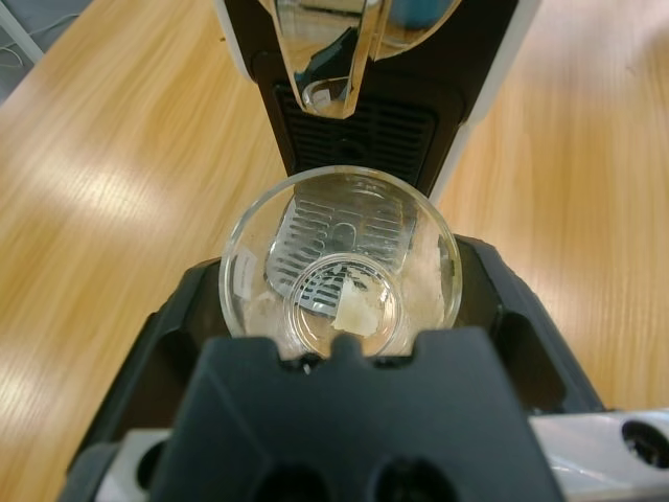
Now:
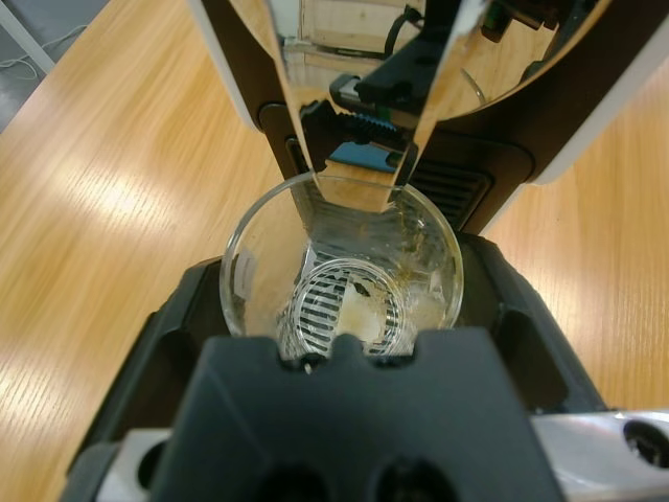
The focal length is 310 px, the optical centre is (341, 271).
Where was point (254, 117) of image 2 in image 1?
[248, 66]
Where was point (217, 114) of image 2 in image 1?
[210, 89]
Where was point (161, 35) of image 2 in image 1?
[156, 16]
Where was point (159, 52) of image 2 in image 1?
[154, 33]
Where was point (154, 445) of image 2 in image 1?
on the gripper
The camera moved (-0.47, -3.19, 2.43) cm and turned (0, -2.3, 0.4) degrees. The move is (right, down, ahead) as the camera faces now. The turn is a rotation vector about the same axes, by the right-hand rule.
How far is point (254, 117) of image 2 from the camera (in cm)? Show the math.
Same point in image 1: (248, 66)
Lens distortion: small
With the camera's turn undone = (248, 66) rotated by (0, 2.3, -0.4) degrees = (260, 69)
Disparity in y = 69 - 117 = -48 px
Pixels from centre = 69 - 271 = -202 px
Depth = (focal length · move down - pixels from centre · move ahead) / disparity = (310 · (-3.19) - (-202) · 2.43) / (-48) = (-988.9 - (-490.86)) / (-48) = -498.04 / (-48) = 10.4 cm
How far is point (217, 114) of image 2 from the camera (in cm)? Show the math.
Same point in image 1: (210, 89)
Lens distortion: small
With the camera's turn undone = (210, 89) rotated by (0, 2.3, -0.4) degrees = (223, 93)
Disparity in y = 93 - 114 = -21 px
Pixels from centre = 93 - 271 = -178 px
Depth = (focal length · move down - pixels from centre · move ahead) / disparity = (310 · (-3.19) - (-178) · 2.43) / (-21) = (-988.9 - (-432.54)) / (-21) = -556.36 / (-21) = 26.5 cm
